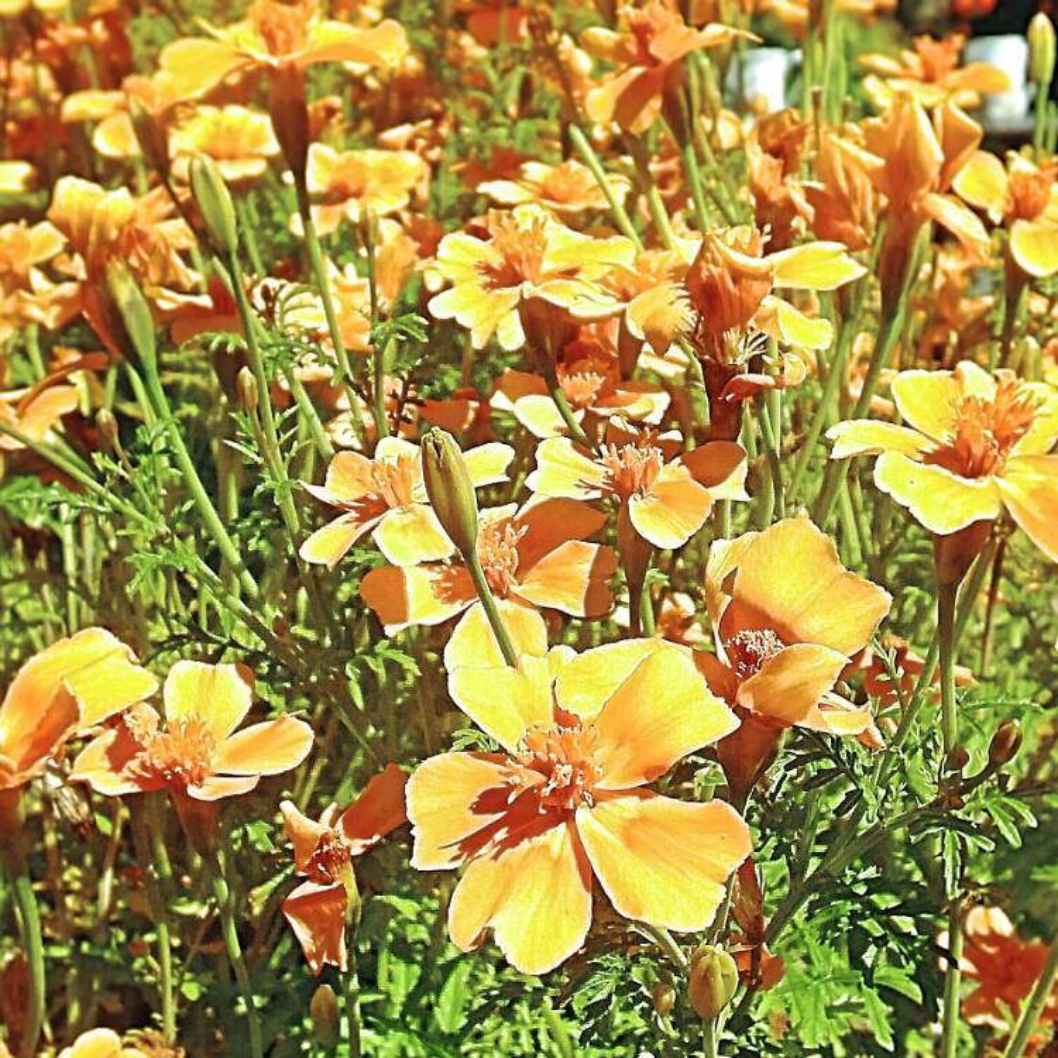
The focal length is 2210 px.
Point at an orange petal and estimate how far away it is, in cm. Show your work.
Location: (663, 855)
Edge pixels: (579, 832), (730, 873)
Apparent size = √((730 - 579)² + (873 - 832)²) = 156 px
Actual size ≈ 1.7 cm
Distance from the camera = focal length × actual size / apparent size = 2210 × 1.7 / 156 = 24.1 cm
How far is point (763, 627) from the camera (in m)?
0.256
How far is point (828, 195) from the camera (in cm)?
33.6
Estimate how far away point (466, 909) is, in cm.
24.0
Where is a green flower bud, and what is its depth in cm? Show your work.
Location: (450, 490)
Edge pixels: (433, 429), (470, 555)
Apparent size = √((470 - 433)² + (555 - 429)²) = 131 px
Actual size ≈ 1.5 cm
Distance from the camera = focal length × actual size / apparent size = 2210 × 1.5 / 131 = 25.3 cm
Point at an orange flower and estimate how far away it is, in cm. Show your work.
Location: (577, 800)
Edge pixels: (450, 924), (701, 679)
Apparent size = √((701 - 450)² + (924 - 679)²) = 351 px
Actual size ≈ 3.9 cm
Distance from the camera = focal length × actual size / apparent size = 2210 × 3.9 / 351 = 24.6 cm
